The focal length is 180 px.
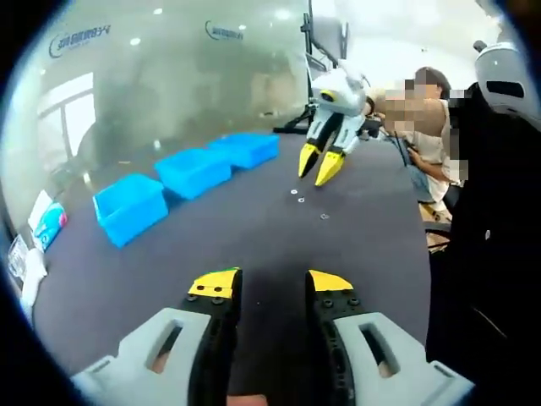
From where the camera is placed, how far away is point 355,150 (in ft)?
1.678

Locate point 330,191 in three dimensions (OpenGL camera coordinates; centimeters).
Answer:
(9.1, 0.8, -29.1)

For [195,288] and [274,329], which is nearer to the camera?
[195,288]

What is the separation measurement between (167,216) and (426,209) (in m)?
1.713

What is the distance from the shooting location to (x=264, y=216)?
0.241 meters

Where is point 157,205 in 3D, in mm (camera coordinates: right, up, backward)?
(-180, -14, -230)

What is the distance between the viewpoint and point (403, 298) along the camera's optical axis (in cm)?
11.3

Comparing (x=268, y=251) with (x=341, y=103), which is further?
(x=341, y=103)

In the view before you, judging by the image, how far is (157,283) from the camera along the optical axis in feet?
0.461

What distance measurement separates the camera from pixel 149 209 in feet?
0.711

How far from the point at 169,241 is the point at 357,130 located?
0.316 metres

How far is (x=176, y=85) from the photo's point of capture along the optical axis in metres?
0.466

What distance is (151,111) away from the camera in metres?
0.428

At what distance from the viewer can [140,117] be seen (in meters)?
0.401

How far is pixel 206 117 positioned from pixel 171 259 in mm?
615

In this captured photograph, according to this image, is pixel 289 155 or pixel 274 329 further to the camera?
pixel 289 155

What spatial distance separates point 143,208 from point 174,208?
0.065 m

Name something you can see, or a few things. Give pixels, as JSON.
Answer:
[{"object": "person", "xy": [431, 135]}, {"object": "monitor stand", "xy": [325, 42]}]
